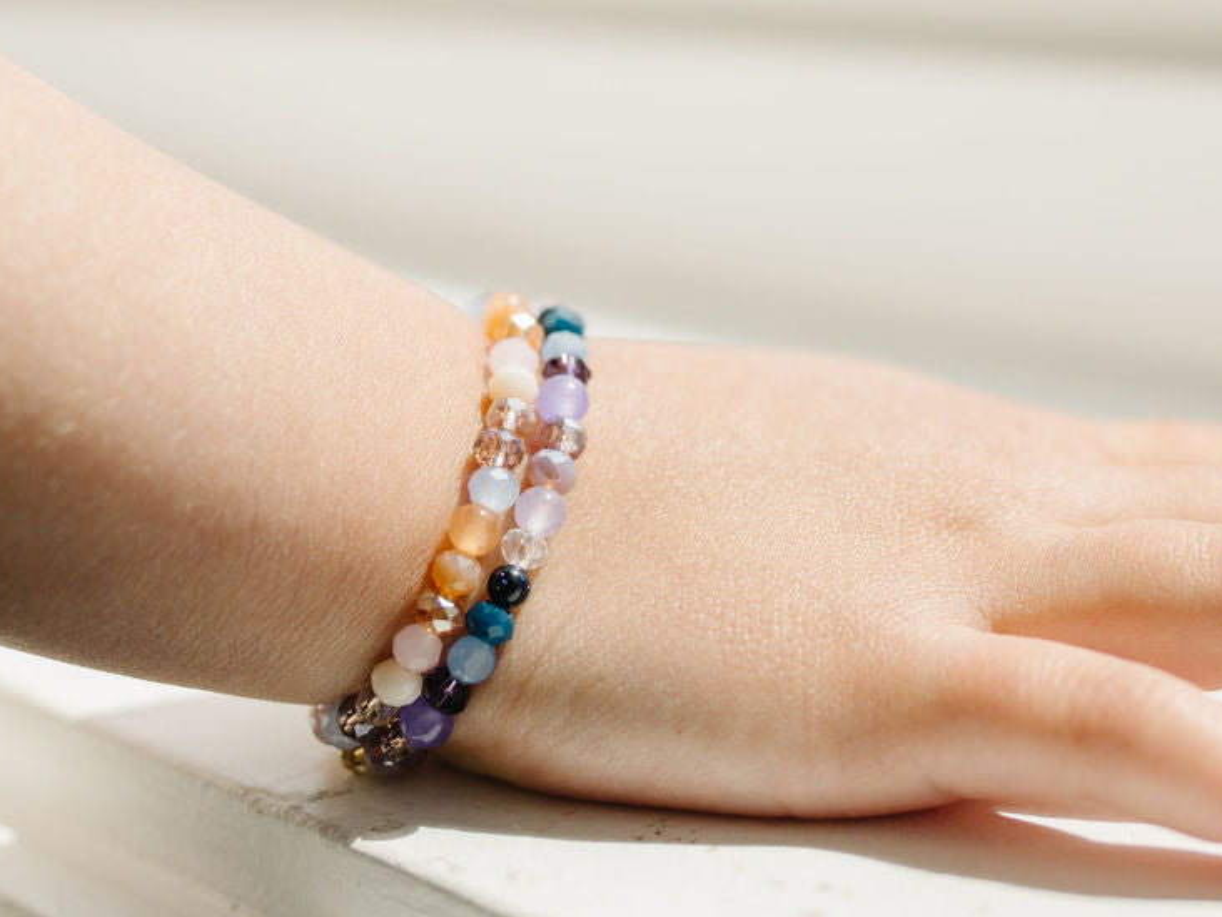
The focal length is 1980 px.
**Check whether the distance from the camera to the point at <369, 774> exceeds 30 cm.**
no

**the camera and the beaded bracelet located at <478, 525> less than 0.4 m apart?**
yes

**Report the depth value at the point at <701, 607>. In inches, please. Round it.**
8 in

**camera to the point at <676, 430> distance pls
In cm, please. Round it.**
24 cm

